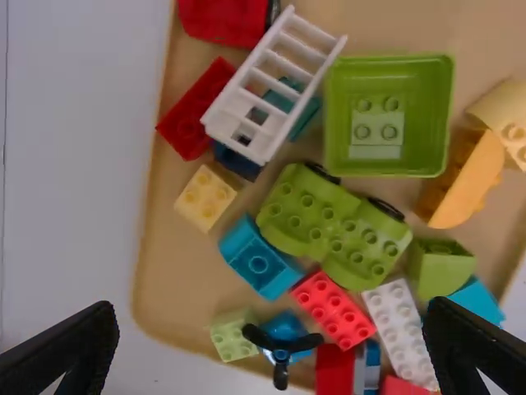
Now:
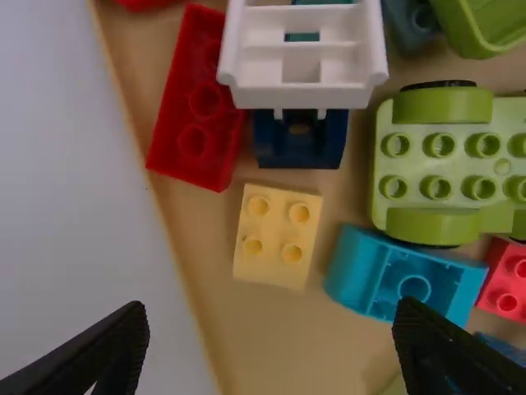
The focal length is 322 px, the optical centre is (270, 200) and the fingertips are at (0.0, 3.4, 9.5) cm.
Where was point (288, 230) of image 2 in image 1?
[211, 199]
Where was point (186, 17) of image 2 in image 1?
[213, 65]
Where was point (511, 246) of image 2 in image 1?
[322, 272]
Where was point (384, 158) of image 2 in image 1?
[277, 191]
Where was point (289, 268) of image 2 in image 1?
[203, 219]
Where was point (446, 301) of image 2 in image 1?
[270, 278]
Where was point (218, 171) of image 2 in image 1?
[190, 150]
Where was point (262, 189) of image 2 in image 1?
[209, 172]
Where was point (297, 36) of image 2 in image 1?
[257, 112]
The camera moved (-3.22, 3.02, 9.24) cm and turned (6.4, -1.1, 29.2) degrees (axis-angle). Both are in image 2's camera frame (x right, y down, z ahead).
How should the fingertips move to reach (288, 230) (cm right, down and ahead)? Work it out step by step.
Same point in image 1: (211, 199)
Lens distortion: small
With the camera's turn undone = (211, 199) rotated by (-6.4, 1.1, -29.2) degrees = (233, 261)
Parallax in x = 233 - 288 = -55 px
Pixels from centre = 233 - 270 = -37 px
Depth = (focal length * move right - pixels from centre * move ahead) / parallax = (322 * (-3.22) - (-37) * 9.24) / (-55) = (-1036.84 - (-341.88)) / (-55) = -694.96 / (-55) = 12.6 cm
Right of the camera = (x - centre x) * depth / focal length = (288 - 270) * 12.6 / 322 = 0.7 cm
Down from the camera = (y - centre y) * depth / focal length = (230 - 200) * 12.6 / 322 = 1.2 cm
From the fingertips = (right, down, depth) - fingertips = (0.7, 1.2, 12.6) - (0.0, 3.4, 9.5) = (0.7, -2.2, 3.1) cm
Would closing now pinch that exact spot? no
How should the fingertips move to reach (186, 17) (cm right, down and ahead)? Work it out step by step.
Same point in image 1: (213, 65)
Lens distortion: small
With the camera's turn undone = (213, 65) rotated by (-6.4, 1.1, -29.2) degrees = (173, 146)
Parallax in y = 146 - 17 = 129 px
Pixels from centre = 146 - 200 = -54 px
Depth = (focal length * move down - pixels from centre * move ahead) / parallax = (322 * 3.02 - (-54) * 9.24) / 129 = (972.44 - (-498.96)) / 129 = 1471.4 / 129 = 11.4 cm
Right of the camera = (x - centre x) * depth / focal length = (186 - 270) * 11.4 / 322 = -3.0 cm
Down from the camera = (y - centre y) * depth / focal length = (17 - 200) * 11.4 / 322 = -6.5 cm
From the fingertips = (right, down, depth) - fingertips = (-3.0, -6.5, 11.4) - (0.0, 3.4, 9.5) = (-3.0, -9.9, 1.9) cm
Would closing now pinch that exact spot? no
